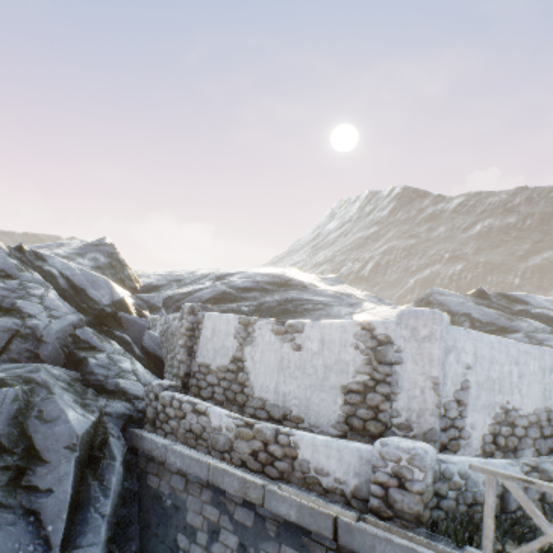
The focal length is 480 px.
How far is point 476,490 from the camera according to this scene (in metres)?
7.92

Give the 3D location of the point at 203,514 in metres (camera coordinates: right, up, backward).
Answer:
(-1.44, -4.64, -9.16)

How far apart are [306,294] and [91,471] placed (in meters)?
16.2

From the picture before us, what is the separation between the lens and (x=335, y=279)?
98.3ft

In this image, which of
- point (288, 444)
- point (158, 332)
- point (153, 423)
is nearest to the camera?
point (288, 444)

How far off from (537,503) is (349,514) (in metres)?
3.70

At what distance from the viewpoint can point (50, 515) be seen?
30.0 feet

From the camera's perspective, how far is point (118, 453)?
10.5 meters

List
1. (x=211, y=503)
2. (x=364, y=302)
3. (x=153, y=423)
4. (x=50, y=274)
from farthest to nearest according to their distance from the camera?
(x=364, y=302), (x=50, y=274), (x=153, y=423), (x=211, y=503)

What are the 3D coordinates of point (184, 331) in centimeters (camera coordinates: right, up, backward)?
(-244, -145, -1231)

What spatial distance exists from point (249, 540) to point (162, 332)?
7.57 meters

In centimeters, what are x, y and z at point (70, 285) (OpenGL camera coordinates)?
(-632, -32, -1398)

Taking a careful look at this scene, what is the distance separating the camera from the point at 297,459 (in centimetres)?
833

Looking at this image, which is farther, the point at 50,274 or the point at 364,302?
the point at 364,302

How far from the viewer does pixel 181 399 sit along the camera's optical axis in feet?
35.1

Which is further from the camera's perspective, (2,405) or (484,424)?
(2,405)

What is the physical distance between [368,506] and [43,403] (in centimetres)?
712

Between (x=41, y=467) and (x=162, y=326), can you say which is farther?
(x=162, y=326)

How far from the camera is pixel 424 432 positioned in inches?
317

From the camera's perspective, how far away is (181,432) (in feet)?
34.2

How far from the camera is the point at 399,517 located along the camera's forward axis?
6.95 meters

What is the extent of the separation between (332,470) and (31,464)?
644 centimetres

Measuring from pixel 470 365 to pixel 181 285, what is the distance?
696 inches
